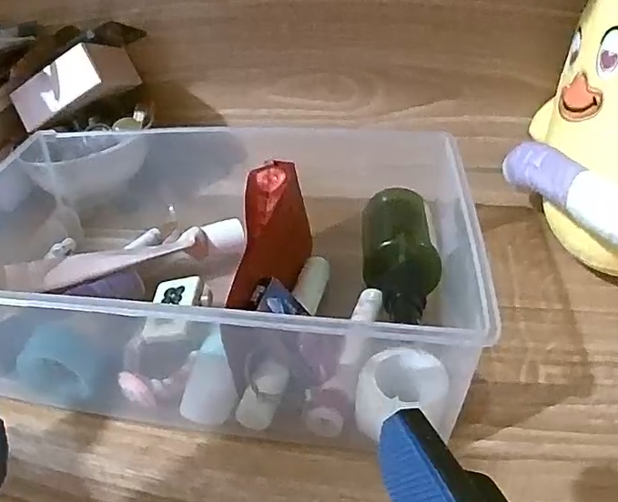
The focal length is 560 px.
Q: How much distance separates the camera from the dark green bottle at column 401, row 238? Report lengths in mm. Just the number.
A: 284
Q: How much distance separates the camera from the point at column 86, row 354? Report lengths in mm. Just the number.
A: 210
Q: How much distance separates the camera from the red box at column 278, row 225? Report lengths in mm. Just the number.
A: 278
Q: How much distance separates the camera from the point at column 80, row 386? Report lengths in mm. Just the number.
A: 227
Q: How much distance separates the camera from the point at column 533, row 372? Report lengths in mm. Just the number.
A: 260
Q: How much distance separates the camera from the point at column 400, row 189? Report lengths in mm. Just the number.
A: 313
